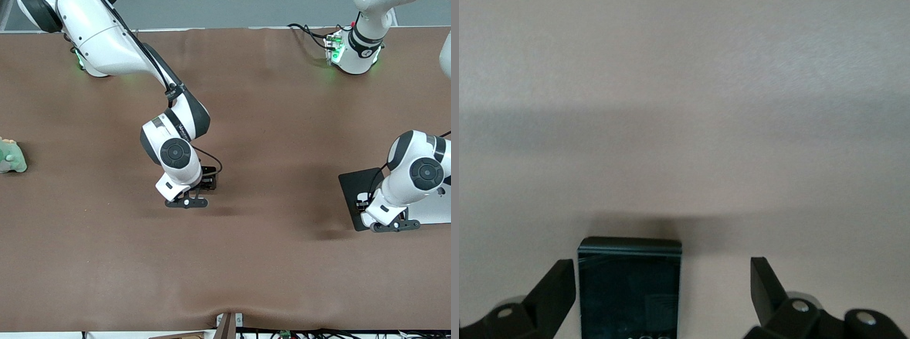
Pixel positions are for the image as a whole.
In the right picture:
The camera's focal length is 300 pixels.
The distance separating the black phone at pixel column 630, row 289 from the fingertips is 5.6 centimetres.
